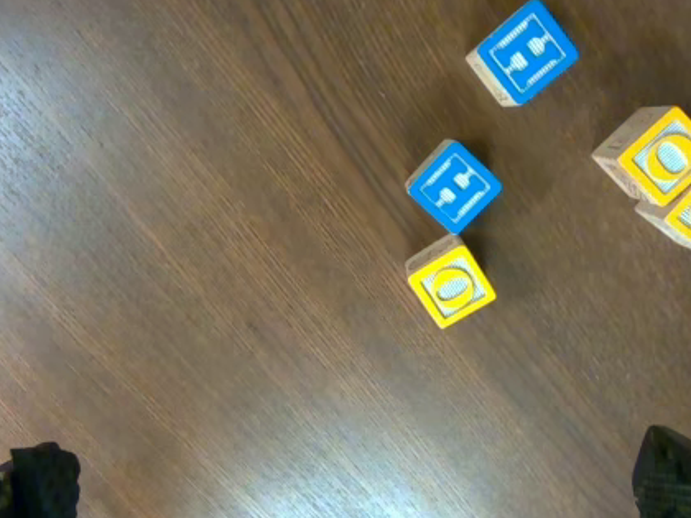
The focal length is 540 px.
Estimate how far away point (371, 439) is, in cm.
30.6
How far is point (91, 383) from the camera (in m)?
0.31
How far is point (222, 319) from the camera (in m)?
0.29
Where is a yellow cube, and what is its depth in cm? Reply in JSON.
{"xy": [446, 278], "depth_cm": 24.5}
